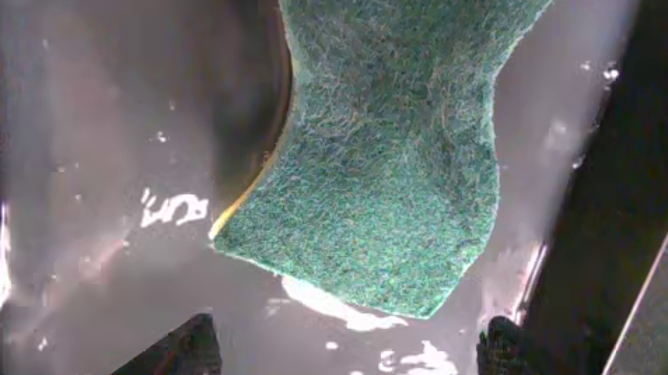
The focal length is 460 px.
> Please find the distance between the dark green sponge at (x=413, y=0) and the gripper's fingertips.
The fingertips are 3 in from the dark green sponge at (x=413, y=0).
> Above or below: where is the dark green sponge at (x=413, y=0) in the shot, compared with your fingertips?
The dark green sponge at (x=413, y=0) appears above the fingertips in the shot.
